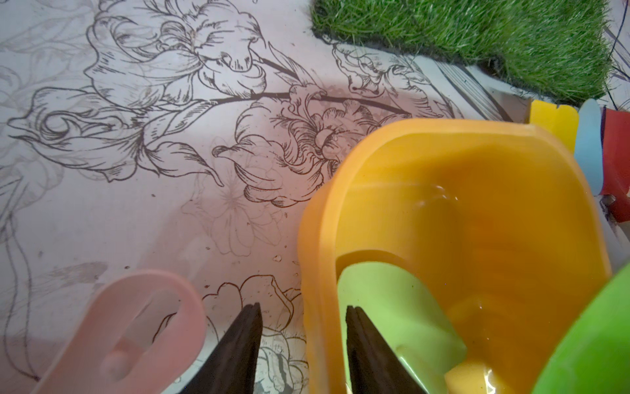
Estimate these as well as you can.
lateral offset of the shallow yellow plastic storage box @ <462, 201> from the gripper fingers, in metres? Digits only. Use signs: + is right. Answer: 0.109
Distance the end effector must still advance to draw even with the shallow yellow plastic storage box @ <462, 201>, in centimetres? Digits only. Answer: 7.3
